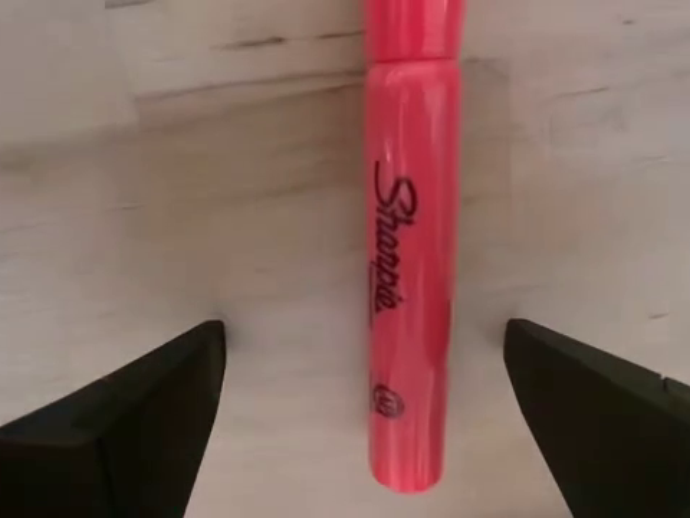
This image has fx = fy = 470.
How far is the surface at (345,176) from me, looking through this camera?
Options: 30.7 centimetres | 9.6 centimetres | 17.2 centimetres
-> 9.6 centimetres
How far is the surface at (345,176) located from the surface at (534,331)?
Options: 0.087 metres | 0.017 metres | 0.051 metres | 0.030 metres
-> 0.051 metres
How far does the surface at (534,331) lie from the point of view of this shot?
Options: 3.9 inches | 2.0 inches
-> 3.9 inches
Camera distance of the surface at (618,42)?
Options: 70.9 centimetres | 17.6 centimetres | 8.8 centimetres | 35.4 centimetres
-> 8.8 centimetres
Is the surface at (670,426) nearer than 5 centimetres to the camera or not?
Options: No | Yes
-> No
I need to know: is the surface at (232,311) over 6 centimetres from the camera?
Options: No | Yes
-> Yes
